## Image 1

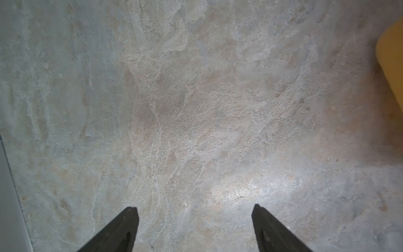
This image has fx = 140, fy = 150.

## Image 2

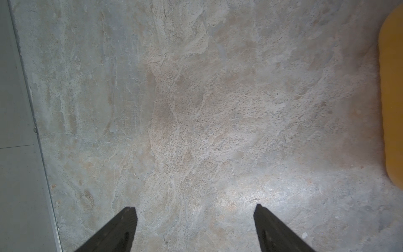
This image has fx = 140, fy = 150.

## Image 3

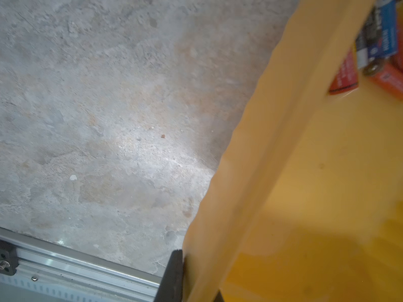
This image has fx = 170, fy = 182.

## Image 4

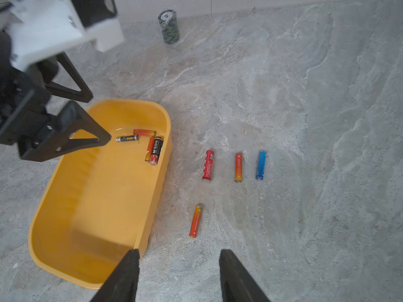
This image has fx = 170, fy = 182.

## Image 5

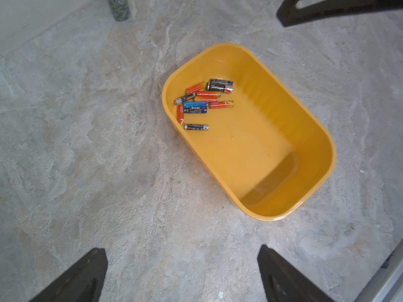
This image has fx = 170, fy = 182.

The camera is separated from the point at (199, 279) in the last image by 244 millimetres.
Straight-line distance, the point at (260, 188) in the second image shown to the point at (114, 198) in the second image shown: 229 millimetres.
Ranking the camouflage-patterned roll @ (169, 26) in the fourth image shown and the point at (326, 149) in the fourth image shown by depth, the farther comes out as the camouflage-patterned roll @ (169, 26) in the fourth image shown.
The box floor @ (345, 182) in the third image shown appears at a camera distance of 139 millimetres.
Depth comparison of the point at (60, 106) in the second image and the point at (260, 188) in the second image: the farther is the point at (60, 106) in the second image.
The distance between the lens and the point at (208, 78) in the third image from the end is 143 millimetres.
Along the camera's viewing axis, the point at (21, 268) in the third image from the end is 249 millimetres out.
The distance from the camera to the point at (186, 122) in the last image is 301 millimetres.
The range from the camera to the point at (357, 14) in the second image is 175 millimetres.
